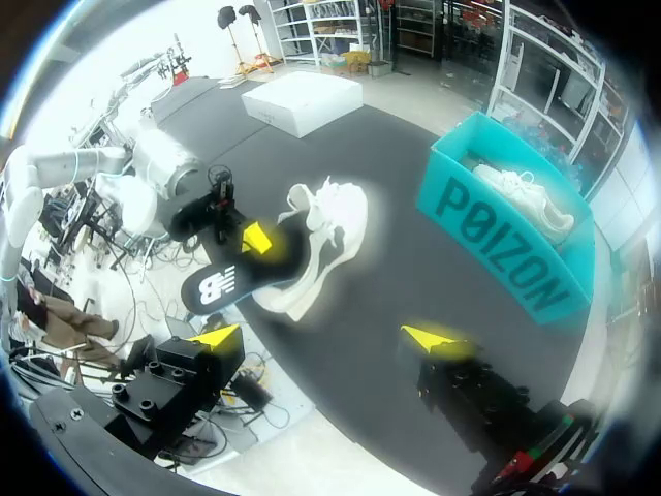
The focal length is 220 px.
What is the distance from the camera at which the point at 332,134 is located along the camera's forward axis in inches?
23.08

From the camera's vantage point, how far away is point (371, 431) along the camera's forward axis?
0.848 feet

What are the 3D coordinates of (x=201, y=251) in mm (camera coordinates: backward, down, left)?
(-1395, 7, 874)

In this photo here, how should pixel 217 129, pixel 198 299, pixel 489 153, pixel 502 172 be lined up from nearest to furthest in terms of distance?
pixel 198 299 < pixel 502 172 < pixel 489 153 < pixel 217 129

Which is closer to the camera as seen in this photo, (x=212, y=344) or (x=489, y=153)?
(x=212, y=344)

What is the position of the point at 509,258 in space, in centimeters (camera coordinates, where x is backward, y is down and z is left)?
(-27.9, 1.5, -32.6)

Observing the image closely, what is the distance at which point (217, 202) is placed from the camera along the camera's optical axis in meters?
0.28

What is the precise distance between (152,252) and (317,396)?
6.321 feet

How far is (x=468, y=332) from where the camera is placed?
0.30 metres

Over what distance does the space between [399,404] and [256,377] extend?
829 millimetres

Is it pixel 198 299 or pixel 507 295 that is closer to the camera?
pixel 198 299

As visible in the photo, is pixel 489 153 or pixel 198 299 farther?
pixel 489 153

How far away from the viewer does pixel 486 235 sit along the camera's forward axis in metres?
0.30

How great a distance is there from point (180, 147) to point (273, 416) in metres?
1.08

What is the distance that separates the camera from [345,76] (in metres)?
2.49

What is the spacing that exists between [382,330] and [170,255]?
1.72m

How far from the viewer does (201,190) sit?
0.28 metres

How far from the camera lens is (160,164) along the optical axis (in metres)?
0.28

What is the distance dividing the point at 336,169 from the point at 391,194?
0.498 feet

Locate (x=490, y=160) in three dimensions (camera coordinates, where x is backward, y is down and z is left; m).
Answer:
(-0.426, -0.244, -0.451)

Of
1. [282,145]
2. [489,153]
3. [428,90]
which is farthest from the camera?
[428,90]

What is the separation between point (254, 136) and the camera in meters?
0.65

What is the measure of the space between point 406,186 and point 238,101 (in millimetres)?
973
